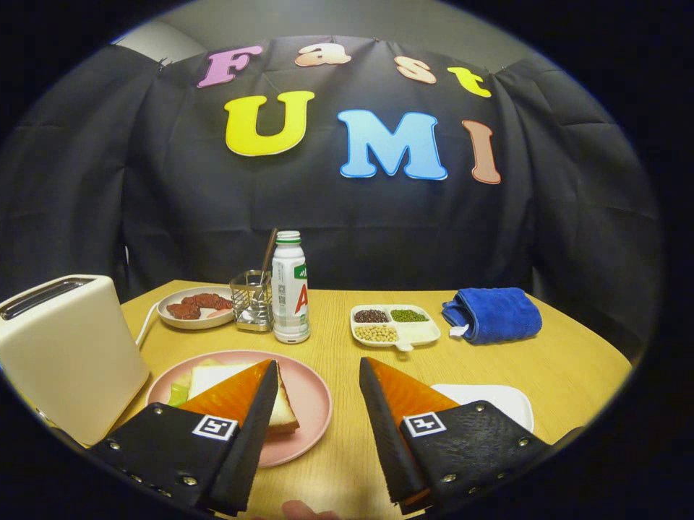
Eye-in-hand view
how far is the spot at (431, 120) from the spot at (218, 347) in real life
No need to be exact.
98 centimetres or so.
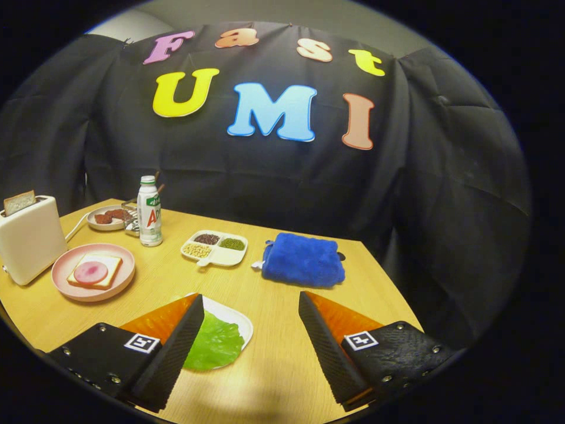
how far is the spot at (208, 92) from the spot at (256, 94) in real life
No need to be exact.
19 centimetres or so.
